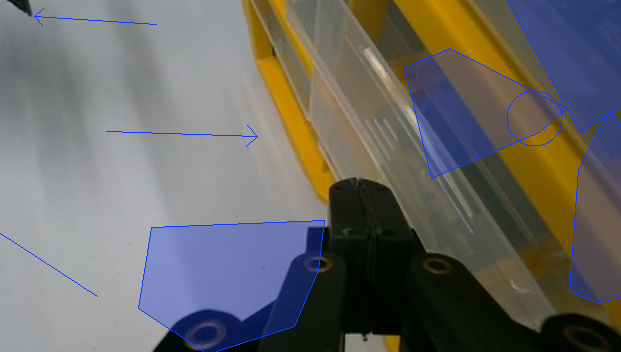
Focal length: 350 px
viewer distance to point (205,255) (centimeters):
27
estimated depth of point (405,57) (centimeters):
17
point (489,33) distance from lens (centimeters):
8
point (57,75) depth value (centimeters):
33
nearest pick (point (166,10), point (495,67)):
point (495,67)
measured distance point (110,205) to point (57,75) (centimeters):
14
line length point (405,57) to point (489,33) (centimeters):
10
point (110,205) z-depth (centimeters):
28
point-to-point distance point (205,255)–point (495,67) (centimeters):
24
